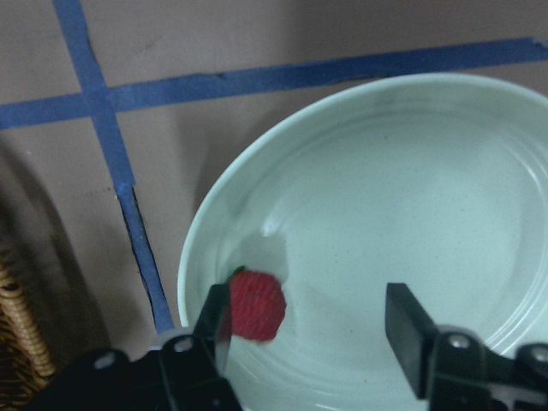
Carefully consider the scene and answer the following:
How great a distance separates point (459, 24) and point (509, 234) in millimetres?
99

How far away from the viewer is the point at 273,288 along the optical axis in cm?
19.3

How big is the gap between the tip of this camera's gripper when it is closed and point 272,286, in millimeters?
37

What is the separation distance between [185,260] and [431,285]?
0.121 meters

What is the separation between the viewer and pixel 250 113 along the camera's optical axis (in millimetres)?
165

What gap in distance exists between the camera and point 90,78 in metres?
0.157

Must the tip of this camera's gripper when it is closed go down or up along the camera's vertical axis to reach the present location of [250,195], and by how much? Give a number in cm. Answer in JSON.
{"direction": "up", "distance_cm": 4.2}

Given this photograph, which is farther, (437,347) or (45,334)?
(45,334)

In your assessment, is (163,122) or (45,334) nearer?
(163,122)

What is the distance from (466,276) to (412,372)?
3.76 inches

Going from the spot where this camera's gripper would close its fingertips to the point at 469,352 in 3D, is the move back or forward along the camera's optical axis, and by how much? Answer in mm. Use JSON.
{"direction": "back", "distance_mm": 58}

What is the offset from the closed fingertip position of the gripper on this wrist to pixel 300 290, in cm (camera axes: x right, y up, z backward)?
(-0.2, -0.4, -3.9)

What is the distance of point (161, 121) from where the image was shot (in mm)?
166

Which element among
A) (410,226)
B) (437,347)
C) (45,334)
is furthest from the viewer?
(45,334)

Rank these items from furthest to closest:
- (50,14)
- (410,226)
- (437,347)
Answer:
(410,226)
(50,14)
(437,347)

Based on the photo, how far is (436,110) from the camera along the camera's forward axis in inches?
6.03

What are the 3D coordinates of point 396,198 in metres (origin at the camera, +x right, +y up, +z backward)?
(0.052, 0.003, -0.178)

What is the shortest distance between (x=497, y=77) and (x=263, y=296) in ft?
0.454

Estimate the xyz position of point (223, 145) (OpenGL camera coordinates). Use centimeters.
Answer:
(-2.5, 2.5, -17.1)

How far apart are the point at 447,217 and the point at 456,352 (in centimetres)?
9.4

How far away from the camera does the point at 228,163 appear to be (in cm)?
17.5

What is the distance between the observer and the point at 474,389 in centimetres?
8.1

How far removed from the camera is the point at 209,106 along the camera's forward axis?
0.536ft

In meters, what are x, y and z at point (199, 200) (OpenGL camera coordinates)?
(-0.037, 0.001, -0.182)

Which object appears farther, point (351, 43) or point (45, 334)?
point (45, 334)

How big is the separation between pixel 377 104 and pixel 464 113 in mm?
35

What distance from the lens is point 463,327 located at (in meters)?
0.212
